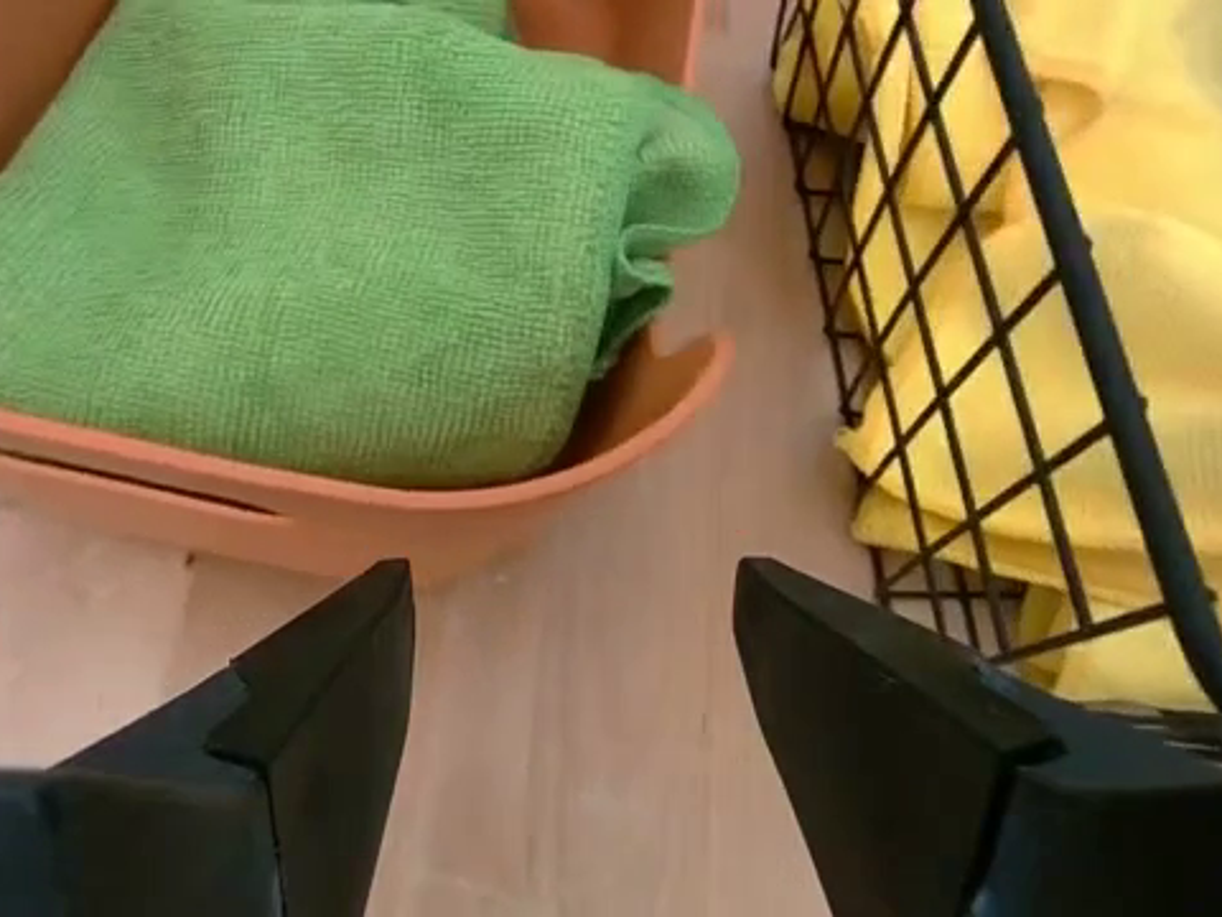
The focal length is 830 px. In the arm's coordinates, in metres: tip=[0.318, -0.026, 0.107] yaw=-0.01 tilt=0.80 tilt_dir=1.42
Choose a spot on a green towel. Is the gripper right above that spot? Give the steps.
Green towel: at (301, 263)
Going straight down, the gripper lands at: (476, 730)
Gap right in the picture ≈ -0.046 m
Gap up in the picture ≈ 0.082 m
Picture right, in the arm's axes = (cos(yaw), sin(yaw)) = (cos(-0.01), sin(-0.01)) = (1.000, -0.010)
Picture up, in the arm's axes = (-sin(yaw), cos(yaw)) = (0.010, 1.000)
Move = gap right × picture right + gap up × picture up = -0.046 × (1.000, -0.010) + 0.082 × (0.010, 1.000) = (-0.045, 0.082) m
New position = tip + move = (0.318, -0.026) + (-0.045, 0.082) = (0.273, 0.056) m
Length of the move = √((-0.045)² + 0.082²) = 0.094 m
Lined up (within 0.02 m)? 0.094 ≥ 0.02, so no
